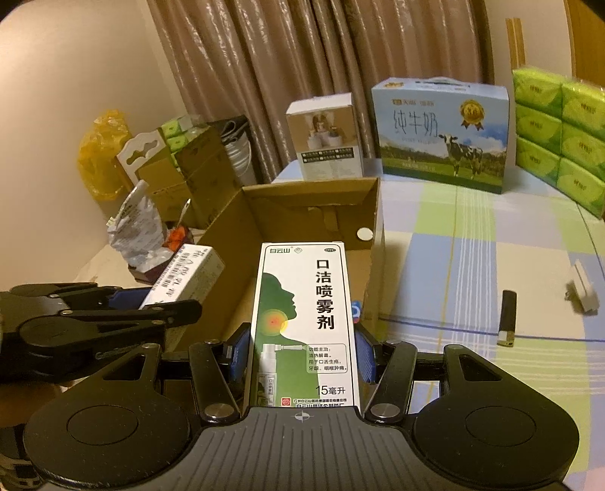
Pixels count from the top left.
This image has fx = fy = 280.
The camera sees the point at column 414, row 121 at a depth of 18.7 inches.
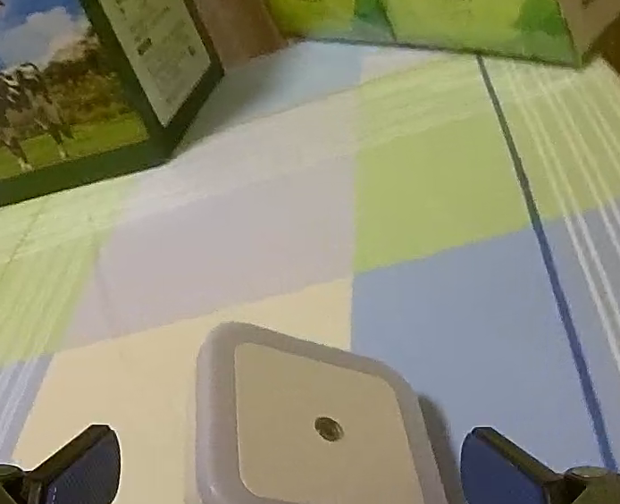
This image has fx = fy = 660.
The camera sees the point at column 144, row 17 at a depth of 15.6 inches.
